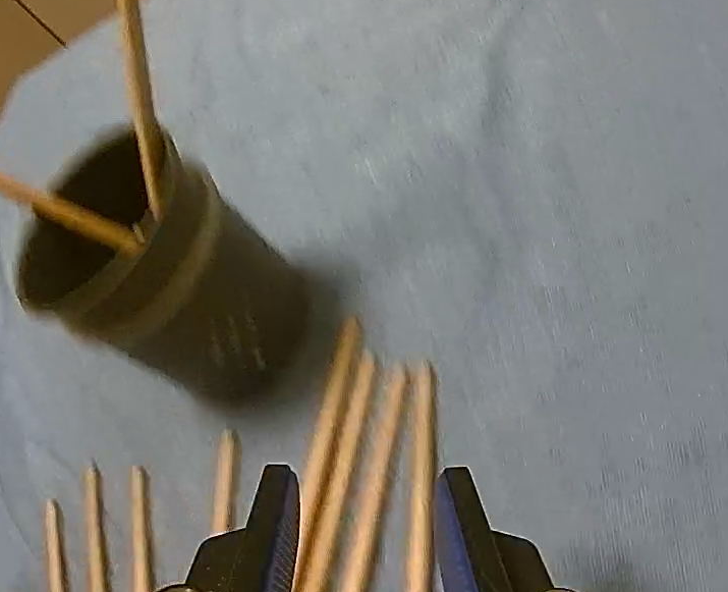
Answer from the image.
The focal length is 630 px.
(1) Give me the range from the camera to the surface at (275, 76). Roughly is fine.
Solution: 14 inches
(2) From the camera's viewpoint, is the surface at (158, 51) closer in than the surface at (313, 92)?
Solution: no
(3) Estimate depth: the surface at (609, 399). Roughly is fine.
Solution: 8 inches
